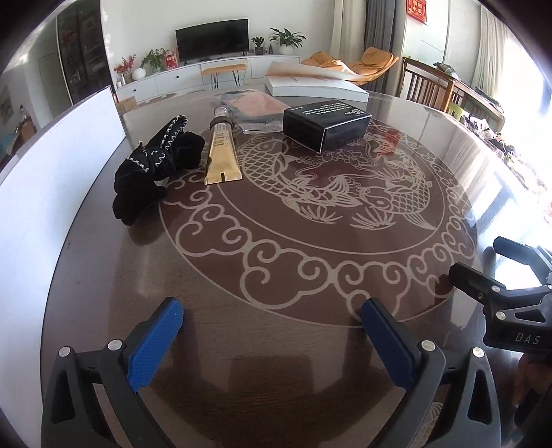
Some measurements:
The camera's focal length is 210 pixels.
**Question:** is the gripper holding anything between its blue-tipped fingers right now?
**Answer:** No, it's empty

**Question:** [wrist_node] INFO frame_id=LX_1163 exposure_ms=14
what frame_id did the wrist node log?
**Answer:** LX_1163

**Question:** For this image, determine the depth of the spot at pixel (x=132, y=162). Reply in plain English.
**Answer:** As far as I can tell, the spot at pixel (x=132, y=162) is 13.7 centimetres from the camera.

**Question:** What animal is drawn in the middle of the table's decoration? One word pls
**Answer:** Fish

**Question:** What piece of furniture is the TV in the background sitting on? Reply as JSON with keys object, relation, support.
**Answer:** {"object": "TV", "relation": "on", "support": "white cabinet"}

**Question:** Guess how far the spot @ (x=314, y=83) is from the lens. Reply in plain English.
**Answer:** The camera depth at the spot @ (x=314, y=83) is 34.0 centimetres.

